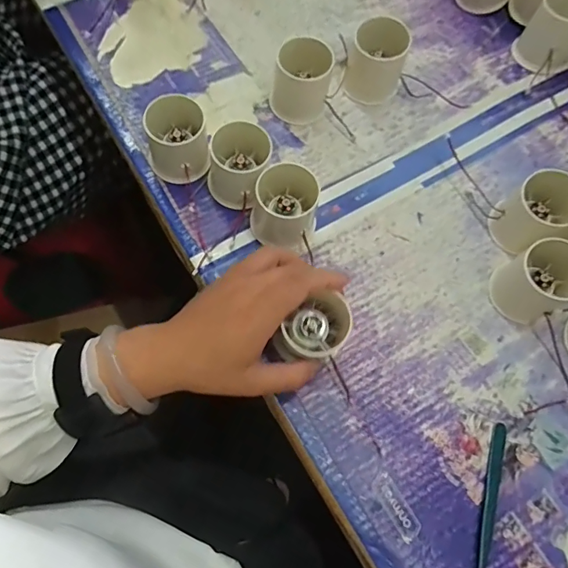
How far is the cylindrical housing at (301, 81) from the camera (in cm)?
40.8
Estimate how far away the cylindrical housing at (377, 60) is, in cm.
41.6
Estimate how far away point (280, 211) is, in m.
0.357
